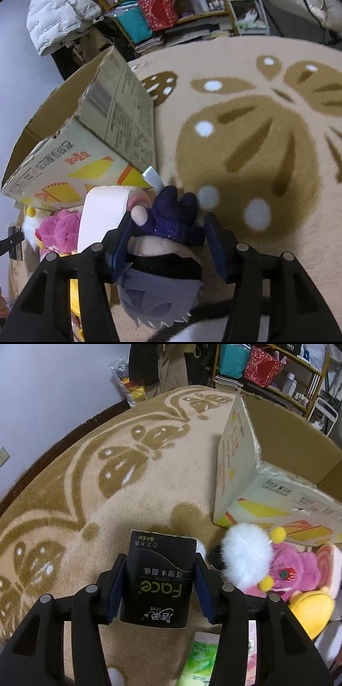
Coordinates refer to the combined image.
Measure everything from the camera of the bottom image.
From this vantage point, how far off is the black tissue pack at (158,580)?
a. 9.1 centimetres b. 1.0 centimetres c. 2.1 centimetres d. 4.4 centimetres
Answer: a.
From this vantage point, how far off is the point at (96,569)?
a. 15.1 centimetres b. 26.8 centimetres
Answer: a.
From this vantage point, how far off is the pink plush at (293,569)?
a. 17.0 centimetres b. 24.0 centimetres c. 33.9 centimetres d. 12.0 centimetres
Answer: d.
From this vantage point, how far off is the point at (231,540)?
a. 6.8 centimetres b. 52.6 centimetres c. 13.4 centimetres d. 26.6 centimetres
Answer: c.
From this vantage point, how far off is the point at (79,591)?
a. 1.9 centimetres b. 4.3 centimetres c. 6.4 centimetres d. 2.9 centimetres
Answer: c.
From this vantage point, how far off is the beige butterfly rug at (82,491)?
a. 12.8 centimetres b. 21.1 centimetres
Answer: b.
